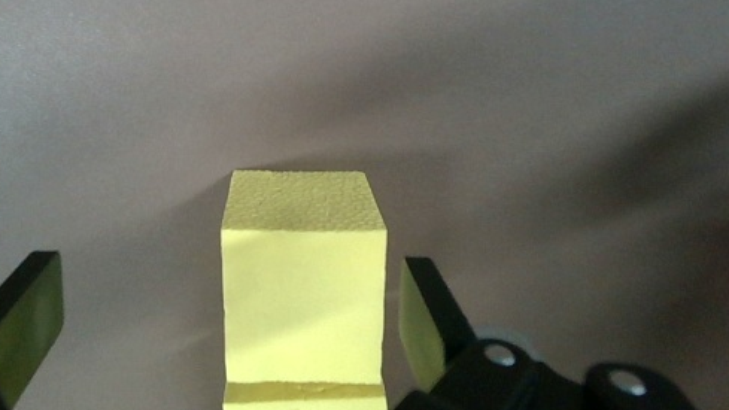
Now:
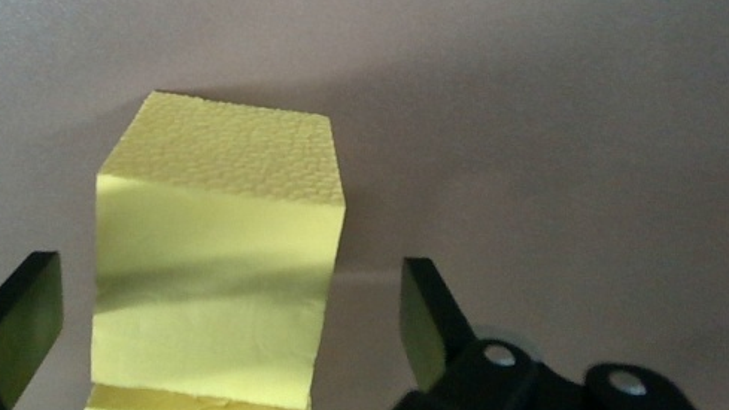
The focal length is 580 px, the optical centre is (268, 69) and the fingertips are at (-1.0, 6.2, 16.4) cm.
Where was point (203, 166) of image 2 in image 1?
[287, 216]
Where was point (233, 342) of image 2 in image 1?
[322, 338]
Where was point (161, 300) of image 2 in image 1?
[269, 314]
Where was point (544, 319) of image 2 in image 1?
[548, 323]
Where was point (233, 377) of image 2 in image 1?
[325, 366]
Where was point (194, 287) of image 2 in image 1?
[291, 301]
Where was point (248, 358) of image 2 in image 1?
[333, 349]
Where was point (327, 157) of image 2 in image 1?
[368, 200]
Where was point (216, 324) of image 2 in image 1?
[309, 327]
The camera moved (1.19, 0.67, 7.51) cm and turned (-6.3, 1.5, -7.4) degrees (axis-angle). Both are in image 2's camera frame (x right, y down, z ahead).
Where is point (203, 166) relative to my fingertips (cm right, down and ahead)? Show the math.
In image 1: (287, 216)
Lens distortion: small
With the camera's turn undone = (287, 216) rotated by (6.3, -1.5, 7.4) degrees = (257, 150)
Disparity in x = 257 - 203 = 54 px
Pixels from centre = 257 - 268 = -11 px
Depth = (focal length × move right - pixels from centre × move ahead) / disparity = (580 × 1.19 - (-11) × 7.51) / 54 = (690.2 - (-82.61)) / 54 = 772.81 / 54 = 14.3 cm
Right of the camera = (x - centre x) × depth / focal length = (203 - 268) × 14.3 / 580 = -1.6 cm
Down from the camera = (y - centre y) × depth / focal length = (166 - 69) × 14.3 / 580 = 2.4 cm
Offset = (right, down, depth) - fingertips = (-1.6, 2.4, 14.3) - (-1.0, 6.2, 16.4) = (-0.6, -3.8, -2.1) cm
Would the fingertips close on that exact spot? no
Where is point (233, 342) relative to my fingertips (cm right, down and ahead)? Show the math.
In image 1: (322, 338)
Lens distortion: small
With the camera's turn undone = (322, 338) rotated by (6.3, -1.5, 7.4) degrees = (275, 267)
Disparity in y = 267 - 342 = -75 px
Pixels from centre = 267 - 69 = 198 px
Depth = (focal length × move down - pixels from centre × move ahead) / disparity = (580 × 0.67 - 198 × 7.51) / (-75) = (388.6 - 1486.98) / (-75) = -1098.38 / (-75) = 14.6 cm
Right of the camera = (x - centre x) × depth / focal length = (233 - 268) × 14.6 / 580 = -0.9 cm
Down from the camera = (y - centre y) × depth / focal length = (342 - 69) × 14.6 / 580 = 6.9 cm
Offset = (right, down, depth) - fingertips = (-0.9, 6.9, 14.6) - (-1.0, 6.2, 16.4) = (0.1, 0.7, -1.8) cm
Would the fingertips close on that exact spot? yes
